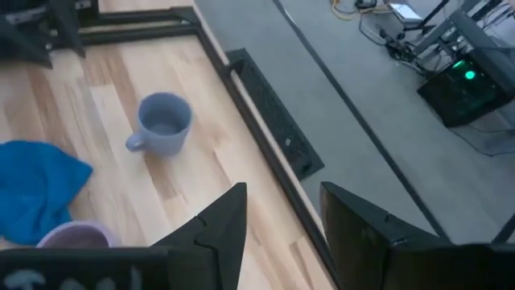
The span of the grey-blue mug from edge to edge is 0.089 metres.
